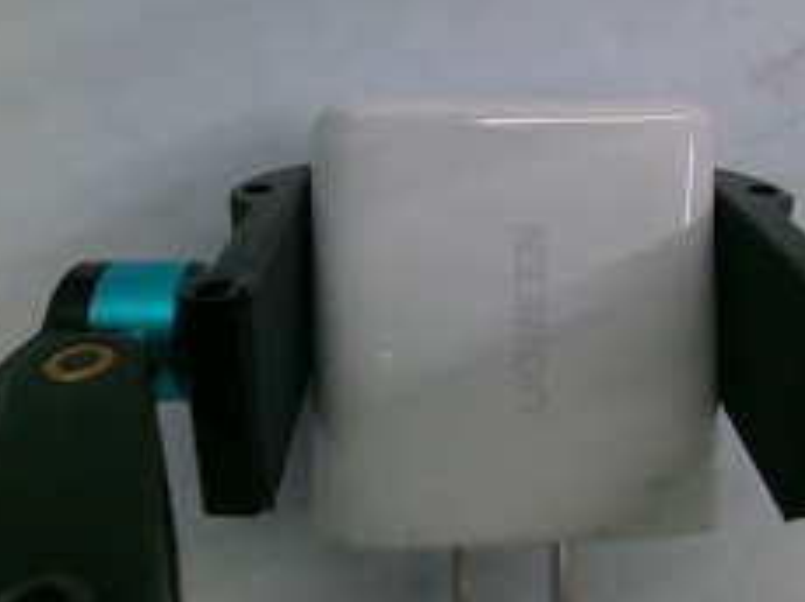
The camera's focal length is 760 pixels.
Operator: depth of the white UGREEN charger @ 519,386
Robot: approximately 0.083m
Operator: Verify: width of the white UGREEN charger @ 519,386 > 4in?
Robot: no
